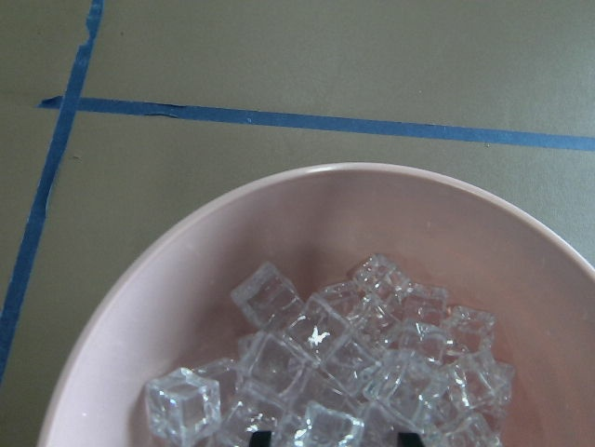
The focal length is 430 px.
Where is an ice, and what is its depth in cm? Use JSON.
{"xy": [267, 298], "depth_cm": 20.0}
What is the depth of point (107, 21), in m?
0.295
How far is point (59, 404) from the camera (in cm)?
13.0
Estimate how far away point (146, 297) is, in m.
0.154
